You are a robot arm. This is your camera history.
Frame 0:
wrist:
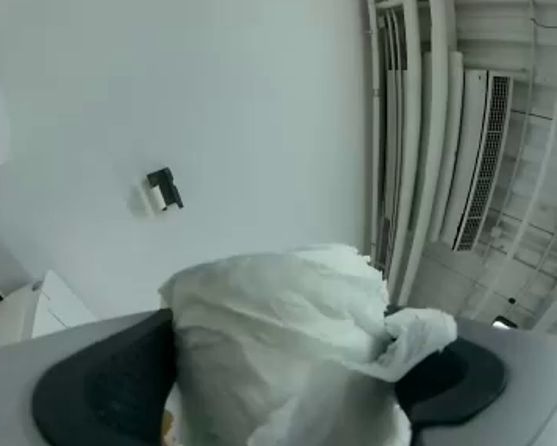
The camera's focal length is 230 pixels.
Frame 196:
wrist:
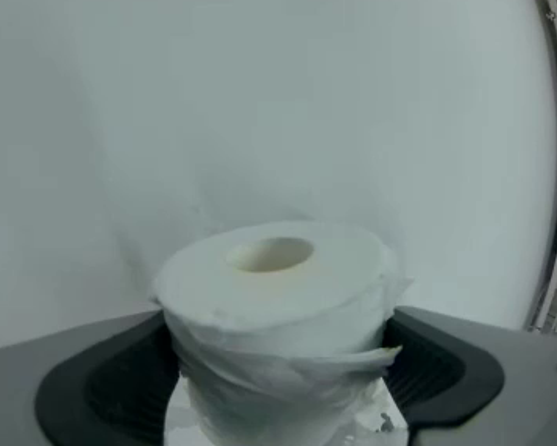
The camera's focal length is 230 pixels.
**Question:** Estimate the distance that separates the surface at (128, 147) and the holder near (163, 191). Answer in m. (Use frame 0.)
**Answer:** 0.247 metres.

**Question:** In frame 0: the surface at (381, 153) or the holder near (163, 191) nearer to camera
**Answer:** The holder near (163, 191).

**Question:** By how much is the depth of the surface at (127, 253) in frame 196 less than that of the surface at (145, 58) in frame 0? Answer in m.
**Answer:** 0.544 metres.

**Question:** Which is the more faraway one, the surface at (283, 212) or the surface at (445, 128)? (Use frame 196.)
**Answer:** The surface at (445, 128).

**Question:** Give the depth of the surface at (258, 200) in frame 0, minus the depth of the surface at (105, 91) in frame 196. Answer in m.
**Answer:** 1.212 metres.

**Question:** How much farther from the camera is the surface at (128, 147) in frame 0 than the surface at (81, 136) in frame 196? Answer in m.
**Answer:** 0.710 metres.

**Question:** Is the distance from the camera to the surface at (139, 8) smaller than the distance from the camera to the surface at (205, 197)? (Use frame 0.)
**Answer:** Yes.

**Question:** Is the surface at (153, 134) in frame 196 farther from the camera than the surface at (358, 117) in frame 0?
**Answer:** No.

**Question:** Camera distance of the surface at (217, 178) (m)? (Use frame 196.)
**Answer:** 0.233 metres.

